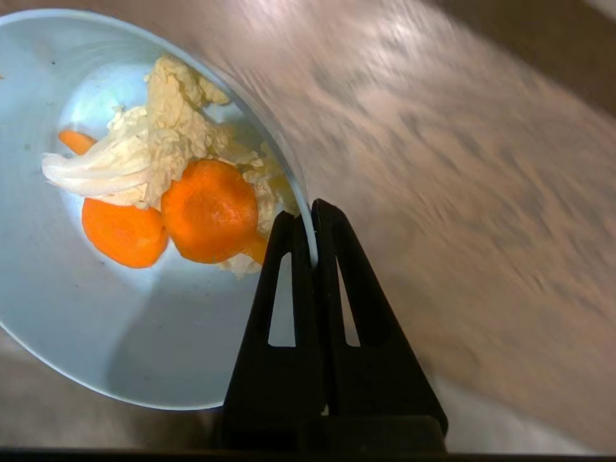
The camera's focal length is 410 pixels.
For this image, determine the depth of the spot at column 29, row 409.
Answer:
Around 705 mm.
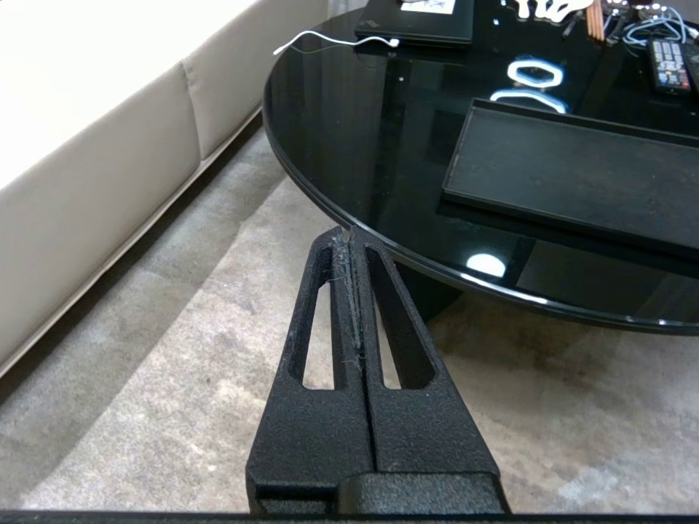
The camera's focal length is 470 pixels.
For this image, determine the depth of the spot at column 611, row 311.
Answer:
Around 499 mm.
